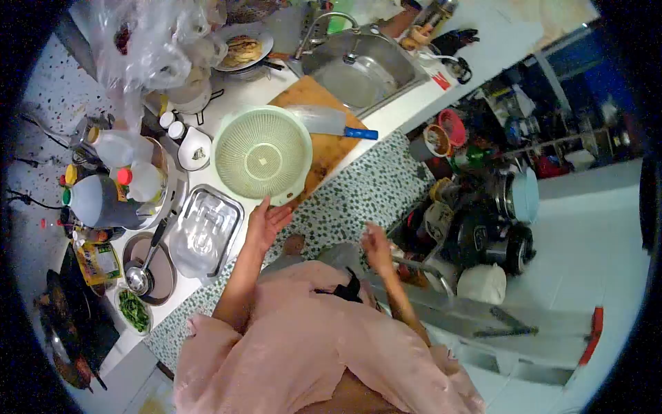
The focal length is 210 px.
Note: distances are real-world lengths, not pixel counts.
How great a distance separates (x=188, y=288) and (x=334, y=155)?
0.648 metres

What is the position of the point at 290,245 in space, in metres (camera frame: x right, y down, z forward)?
(-0.272, 0.289, 1.360)

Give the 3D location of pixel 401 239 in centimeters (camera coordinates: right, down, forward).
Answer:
(50.6, 27.5, 147.3)

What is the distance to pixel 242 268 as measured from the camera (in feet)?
1.292

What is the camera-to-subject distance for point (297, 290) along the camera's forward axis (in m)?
0.382

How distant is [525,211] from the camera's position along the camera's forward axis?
674 mm

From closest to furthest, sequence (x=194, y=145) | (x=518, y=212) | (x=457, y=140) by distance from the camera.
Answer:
1. (x=194, y=145)
2. (x=518, y=212)
3. (x=457, y=140)

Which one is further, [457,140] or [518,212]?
[457,140]

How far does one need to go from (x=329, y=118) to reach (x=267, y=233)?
405 mm

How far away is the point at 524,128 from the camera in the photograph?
1163mm

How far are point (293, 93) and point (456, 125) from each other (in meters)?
1.458

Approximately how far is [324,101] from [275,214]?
1.360ft

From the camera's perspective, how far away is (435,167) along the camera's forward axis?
165.7 cm

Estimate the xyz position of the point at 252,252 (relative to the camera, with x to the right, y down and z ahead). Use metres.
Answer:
(-0.167, 0.107, 0.414)

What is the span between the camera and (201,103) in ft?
1.682

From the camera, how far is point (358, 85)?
95.6 cm

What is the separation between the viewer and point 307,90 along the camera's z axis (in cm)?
63.7

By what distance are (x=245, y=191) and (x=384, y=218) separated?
1170mm

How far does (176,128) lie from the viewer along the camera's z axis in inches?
18.85

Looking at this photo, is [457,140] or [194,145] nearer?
[194,145]

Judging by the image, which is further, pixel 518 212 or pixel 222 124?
pixel 518 212

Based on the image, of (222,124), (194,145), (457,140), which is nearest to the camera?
(222,124)

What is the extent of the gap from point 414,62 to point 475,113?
3.323 feet
